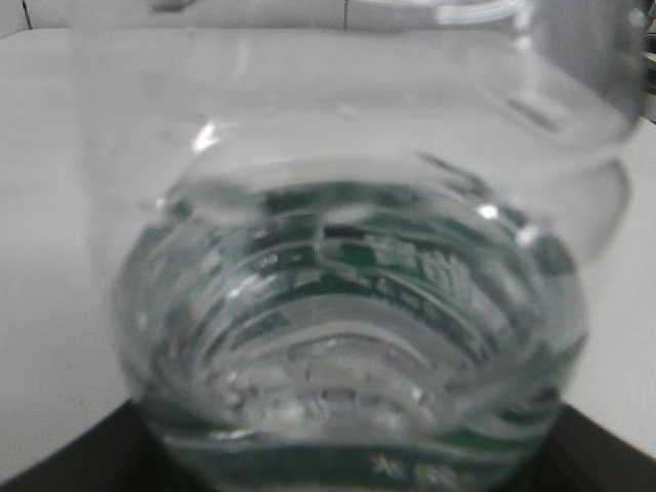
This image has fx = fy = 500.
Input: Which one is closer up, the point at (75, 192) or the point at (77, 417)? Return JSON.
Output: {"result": "point at (77, 417)"}
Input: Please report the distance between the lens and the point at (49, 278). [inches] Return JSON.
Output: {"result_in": 8.4}
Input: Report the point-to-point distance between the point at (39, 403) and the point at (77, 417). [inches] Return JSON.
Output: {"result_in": 0.6}
